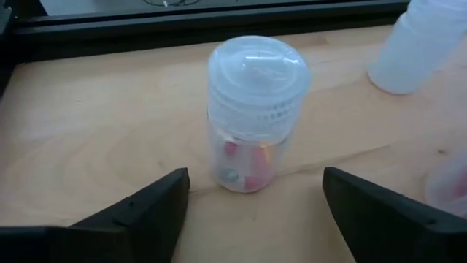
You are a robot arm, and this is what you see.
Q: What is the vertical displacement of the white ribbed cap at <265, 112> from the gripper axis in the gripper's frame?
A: 37 millimeters up
